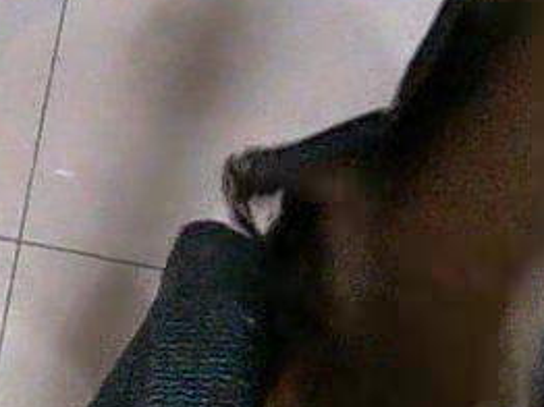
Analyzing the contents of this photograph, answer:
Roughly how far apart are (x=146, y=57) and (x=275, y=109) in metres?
0.14

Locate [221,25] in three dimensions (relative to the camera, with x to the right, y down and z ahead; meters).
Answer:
(-0.046, -0.159, 0.752)

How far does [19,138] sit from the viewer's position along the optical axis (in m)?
0.80

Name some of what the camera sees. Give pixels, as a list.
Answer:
- brown wrapper [515,121]

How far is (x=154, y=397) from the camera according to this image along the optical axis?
0.06m

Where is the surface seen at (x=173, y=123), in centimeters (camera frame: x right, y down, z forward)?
(-8.9, -7.2, 75.8)

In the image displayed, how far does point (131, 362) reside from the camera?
0.07 meters

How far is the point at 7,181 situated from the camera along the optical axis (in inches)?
31.54

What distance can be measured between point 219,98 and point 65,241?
197 mm

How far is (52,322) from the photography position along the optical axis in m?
0.78

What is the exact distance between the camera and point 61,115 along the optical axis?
79.0 cm

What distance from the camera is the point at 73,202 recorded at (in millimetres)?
780

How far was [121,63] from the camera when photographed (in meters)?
0.78
